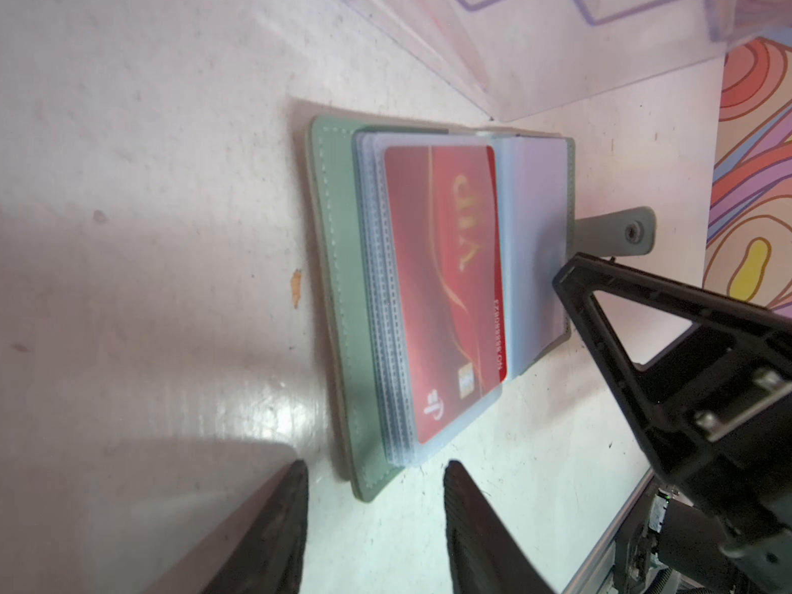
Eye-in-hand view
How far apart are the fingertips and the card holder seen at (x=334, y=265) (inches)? Right now, the card holder seen at (x=334, y=265) is 2 inches from the gripper tips.
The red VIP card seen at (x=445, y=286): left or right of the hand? With the gripper as reference, the red VIP card seen at (x=445, y=286) sits to the right.
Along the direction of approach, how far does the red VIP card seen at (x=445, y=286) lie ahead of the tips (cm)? The forward distance from the fingertips along the approach axis to the red VIP card seen at (x=445, y=286) is 4 centimeters.
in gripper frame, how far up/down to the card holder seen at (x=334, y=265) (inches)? The up/down offset of the card holder seen at (x=334, y=265) from the tool axis, in gripper coordinates, is 2 inches up.
